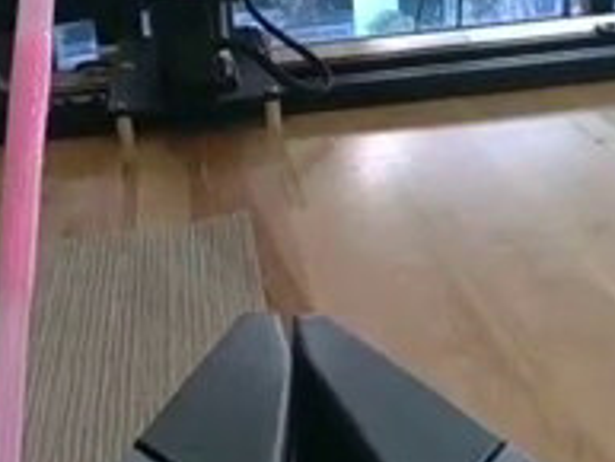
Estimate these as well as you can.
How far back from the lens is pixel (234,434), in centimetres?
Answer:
I'd estimate 7.7 centimetres.
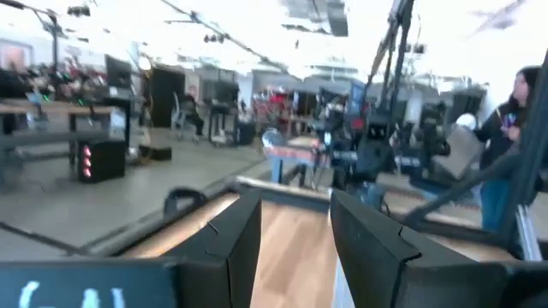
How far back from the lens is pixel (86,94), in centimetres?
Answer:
I'd estimate 370.9 centimetres.
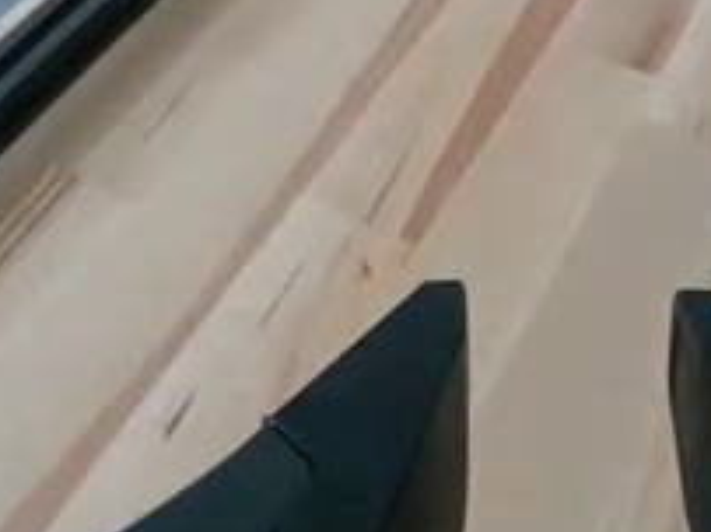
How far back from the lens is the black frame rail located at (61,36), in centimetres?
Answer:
I'd estimate 40.3 centimetres.
